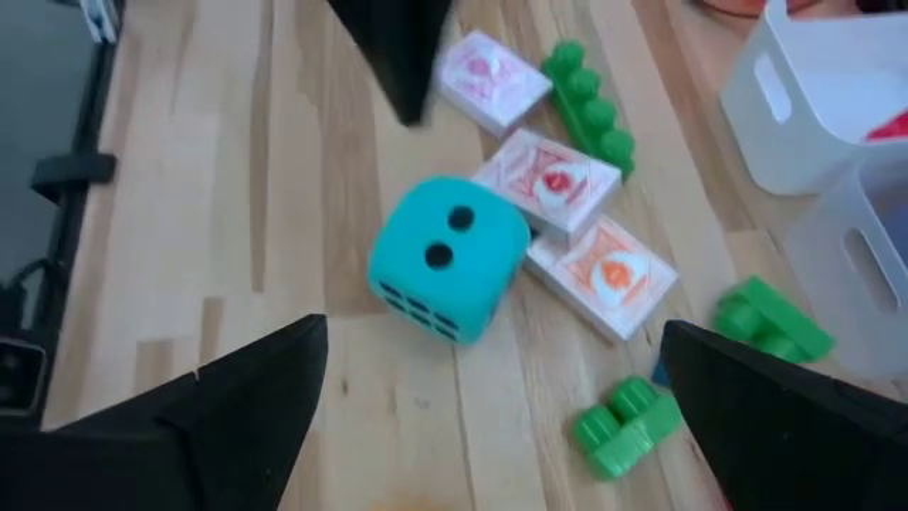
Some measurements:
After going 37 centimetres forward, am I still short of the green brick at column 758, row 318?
No.

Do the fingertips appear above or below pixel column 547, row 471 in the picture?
The fingertips appear above pixel column 547, row 471 in the picture.

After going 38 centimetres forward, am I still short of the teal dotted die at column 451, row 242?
No.

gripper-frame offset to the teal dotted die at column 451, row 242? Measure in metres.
Using the gripper's own axes, the move from the fingertips to the teal dotted die at column 451, row 242 is 0.013 metres to the left, 0.031 metres down and 0.162 metres forward.

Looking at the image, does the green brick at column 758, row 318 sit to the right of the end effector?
Yes.

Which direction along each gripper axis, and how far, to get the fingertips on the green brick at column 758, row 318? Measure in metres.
The TCP reaches the green brick at column 758, row 318 after a tool-frame translation of 0.193 metres to the right, 0.091 metres down and 0.178 metres forward.

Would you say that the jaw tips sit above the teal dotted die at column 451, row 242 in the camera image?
No.

